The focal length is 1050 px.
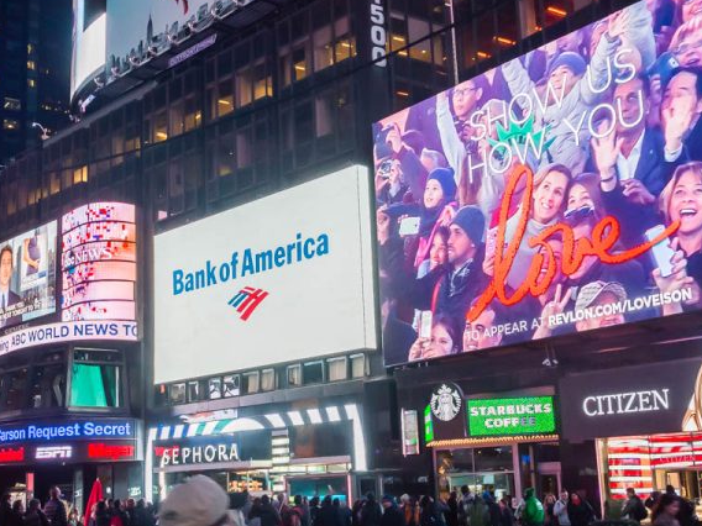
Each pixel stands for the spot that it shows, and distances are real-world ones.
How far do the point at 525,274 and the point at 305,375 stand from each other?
12452 millimetres

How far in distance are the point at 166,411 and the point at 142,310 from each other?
5.37m

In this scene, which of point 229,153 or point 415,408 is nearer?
point 415,408

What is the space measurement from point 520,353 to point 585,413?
3.61 m

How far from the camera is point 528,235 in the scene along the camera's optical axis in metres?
36.7

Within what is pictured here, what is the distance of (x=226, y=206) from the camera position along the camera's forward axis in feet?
169

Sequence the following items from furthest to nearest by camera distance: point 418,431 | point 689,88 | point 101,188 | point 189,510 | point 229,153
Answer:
point 101,188
point 229,153
point 418,431
point 689,88
point 189,510

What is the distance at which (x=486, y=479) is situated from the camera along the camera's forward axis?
1587 inches

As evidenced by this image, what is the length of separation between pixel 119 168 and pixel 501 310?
31112 mm

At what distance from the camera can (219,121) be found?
52537mm

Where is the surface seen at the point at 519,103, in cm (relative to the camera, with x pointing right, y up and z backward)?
(596, 569, -3799)

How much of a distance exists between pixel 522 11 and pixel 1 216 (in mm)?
42389

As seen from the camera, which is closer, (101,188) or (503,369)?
(503,369)

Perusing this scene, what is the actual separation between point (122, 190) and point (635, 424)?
34902 mm

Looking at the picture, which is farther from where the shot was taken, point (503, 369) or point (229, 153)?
point (229, 153)

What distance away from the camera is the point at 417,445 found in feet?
128

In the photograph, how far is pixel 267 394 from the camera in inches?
1816

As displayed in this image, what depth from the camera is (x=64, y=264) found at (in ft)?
171

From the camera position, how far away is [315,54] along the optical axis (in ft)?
161

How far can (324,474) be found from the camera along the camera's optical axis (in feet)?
140

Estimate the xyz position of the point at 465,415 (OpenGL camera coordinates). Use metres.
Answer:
(4.06, -5.47, -38.14)

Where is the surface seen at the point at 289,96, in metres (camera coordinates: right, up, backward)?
(-2.62, 7.07, -44.55)

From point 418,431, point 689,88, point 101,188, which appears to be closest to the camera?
point 689,88
